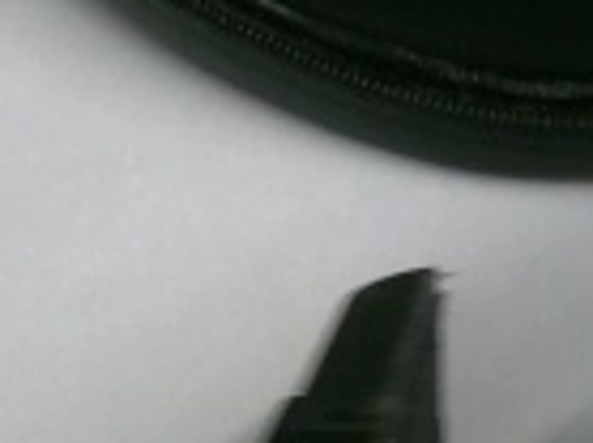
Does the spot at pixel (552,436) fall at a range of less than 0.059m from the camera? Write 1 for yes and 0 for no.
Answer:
0
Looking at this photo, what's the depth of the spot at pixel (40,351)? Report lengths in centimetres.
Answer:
Roughly 14.8cm
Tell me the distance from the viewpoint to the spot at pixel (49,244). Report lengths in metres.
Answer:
Roughly 0.158m
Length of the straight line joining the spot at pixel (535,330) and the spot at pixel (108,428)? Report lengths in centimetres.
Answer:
Roughly 6.2cm
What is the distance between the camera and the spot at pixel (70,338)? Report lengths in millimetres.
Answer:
Roughly 148mm
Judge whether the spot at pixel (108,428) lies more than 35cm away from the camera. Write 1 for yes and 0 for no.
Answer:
0
